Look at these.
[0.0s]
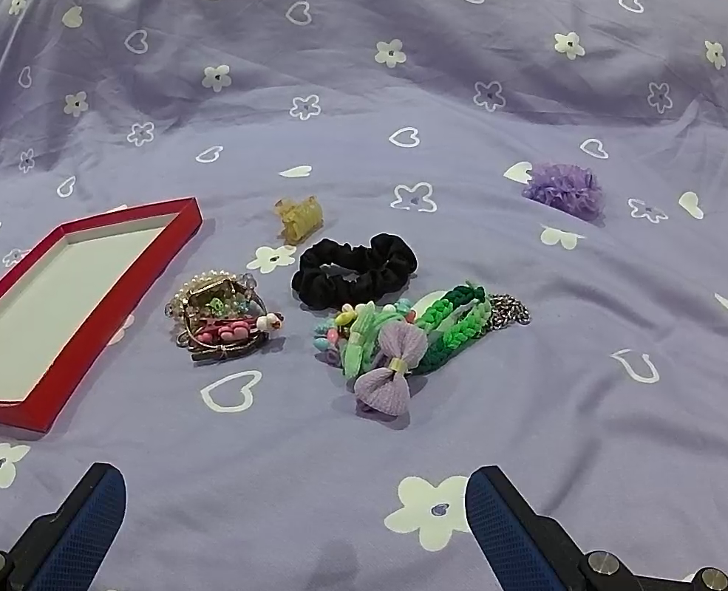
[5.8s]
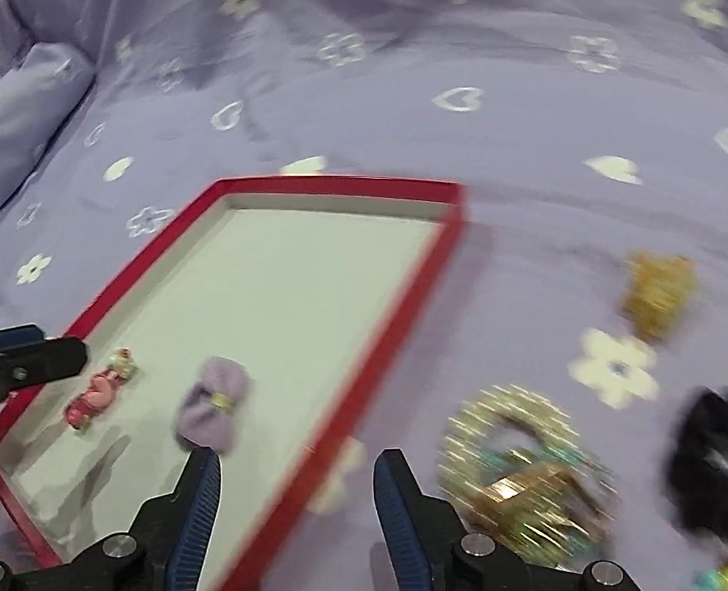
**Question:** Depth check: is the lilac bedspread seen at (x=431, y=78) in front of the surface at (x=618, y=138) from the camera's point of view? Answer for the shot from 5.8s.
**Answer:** no

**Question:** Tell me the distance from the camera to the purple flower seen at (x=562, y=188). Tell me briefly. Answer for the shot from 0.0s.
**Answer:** 15.2 inches or so.

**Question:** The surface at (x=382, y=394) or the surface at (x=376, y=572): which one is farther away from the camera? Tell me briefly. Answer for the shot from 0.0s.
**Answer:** The surface at (x=382, y=394) lies farther out.

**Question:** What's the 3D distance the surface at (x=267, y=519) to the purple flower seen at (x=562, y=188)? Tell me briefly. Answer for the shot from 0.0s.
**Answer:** ~14.4 inches

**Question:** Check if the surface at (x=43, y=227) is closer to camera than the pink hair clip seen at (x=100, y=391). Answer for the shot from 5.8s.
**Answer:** no

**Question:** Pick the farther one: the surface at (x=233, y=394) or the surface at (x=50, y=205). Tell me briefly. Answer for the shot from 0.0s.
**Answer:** The surface at (x=50, y=205).

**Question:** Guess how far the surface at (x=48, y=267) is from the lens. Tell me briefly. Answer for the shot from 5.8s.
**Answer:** Maybe 14.2 inches.

